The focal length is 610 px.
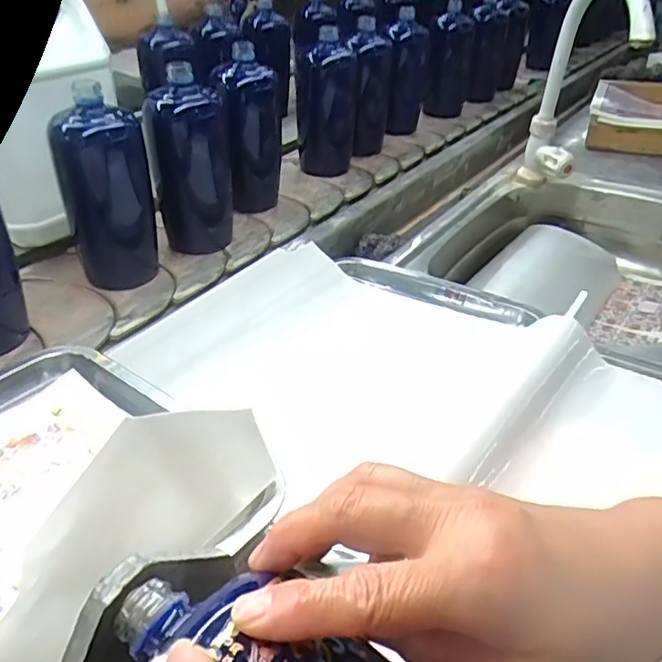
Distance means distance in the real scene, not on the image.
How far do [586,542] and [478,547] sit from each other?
4.4 cm

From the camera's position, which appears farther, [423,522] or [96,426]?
[96,426]

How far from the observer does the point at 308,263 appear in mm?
680

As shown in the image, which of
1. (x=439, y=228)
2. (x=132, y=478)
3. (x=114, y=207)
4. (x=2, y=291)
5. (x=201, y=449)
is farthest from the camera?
(x=439, y=228)

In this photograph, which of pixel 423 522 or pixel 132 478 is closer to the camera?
pixel 423 522

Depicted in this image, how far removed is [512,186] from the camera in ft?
3.119

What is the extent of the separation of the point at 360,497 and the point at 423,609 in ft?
0.147

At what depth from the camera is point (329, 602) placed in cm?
19.1

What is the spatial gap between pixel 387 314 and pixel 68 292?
0.331m

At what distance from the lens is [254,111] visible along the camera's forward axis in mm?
738

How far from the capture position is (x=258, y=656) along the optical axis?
0.632 feet

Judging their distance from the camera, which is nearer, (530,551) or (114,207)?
(530,551)

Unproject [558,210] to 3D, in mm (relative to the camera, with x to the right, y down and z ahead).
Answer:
(361, -192, 966)

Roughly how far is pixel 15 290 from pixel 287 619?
453mm

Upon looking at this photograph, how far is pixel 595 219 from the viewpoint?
945 millimetres

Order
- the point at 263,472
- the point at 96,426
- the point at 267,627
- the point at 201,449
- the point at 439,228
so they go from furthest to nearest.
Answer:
the point at 439,228
the point at 96,426
the point at 263,472
the point at 201,449
the point at 267,627

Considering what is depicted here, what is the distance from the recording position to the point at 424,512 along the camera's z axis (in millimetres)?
213

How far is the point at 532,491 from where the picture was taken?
1.494ft

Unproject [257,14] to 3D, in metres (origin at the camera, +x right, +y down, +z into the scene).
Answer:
(-0.134, -0.580, 1.115)

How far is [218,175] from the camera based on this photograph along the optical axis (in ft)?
2.224

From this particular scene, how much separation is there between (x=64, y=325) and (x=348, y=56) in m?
0.514

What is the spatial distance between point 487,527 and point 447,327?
427 millimetres

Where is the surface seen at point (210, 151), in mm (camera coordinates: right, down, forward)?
(-130, -193, 656)
